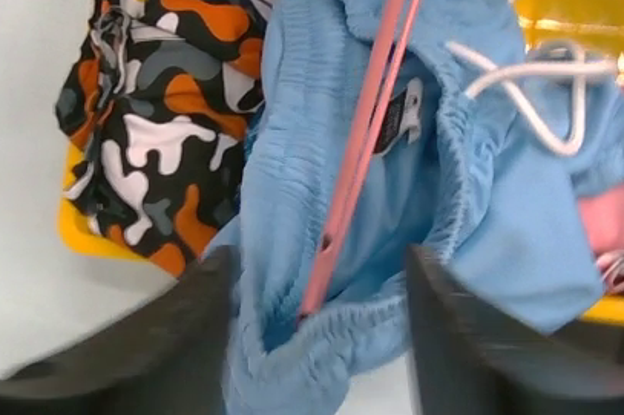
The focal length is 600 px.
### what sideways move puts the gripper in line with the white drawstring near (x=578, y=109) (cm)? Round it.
right 13

